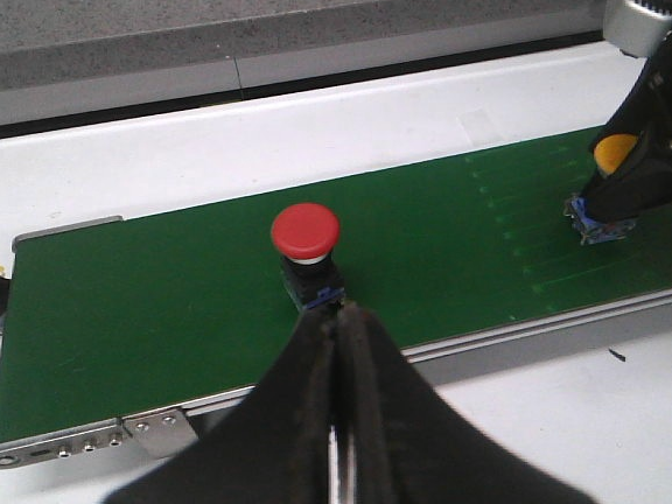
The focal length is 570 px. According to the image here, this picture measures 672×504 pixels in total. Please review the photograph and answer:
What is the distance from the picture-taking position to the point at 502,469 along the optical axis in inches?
2.61

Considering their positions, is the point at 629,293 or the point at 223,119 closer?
the point at 629,293

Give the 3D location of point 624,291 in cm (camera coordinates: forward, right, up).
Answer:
(36.2, 18.0, -2.4)

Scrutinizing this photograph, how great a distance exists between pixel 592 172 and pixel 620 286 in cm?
9.8

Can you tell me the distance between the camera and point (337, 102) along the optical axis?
582 millimetres

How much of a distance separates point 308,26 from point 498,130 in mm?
207

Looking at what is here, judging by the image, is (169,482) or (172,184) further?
(172,184)

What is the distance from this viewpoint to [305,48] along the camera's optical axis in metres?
0.550

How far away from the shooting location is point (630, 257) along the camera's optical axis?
37.5cm

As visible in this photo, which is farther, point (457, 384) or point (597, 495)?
point (457, 384)

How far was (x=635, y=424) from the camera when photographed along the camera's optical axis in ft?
1.260

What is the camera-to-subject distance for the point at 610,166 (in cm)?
33.3

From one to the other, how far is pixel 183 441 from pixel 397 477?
33.5 centimetres

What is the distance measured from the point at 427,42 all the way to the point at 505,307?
0.337 meters

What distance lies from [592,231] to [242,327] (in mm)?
231

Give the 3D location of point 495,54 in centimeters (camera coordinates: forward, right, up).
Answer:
(61.1, 17.3, 21.4)

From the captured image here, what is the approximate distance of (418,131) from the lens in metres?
0.553

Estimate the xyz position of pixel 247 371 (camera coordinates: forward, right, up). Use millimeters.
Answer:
(347, -52, -71)

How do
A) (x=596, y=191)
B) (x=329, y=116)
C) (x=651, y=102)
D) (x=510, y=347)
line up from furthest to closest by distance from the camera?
(x=329, y=116) → (x=510, y=347) → (x=596, y=191) → (x=651, y=102)

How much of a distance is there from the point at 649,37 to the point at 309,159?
0.328 m

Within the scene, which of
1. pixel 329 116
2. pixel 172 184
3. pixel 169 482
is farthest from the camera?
pixel 329 116

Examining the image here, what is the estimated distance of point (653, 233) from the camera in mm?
385

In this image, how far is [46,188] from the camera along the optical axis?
1.749ft
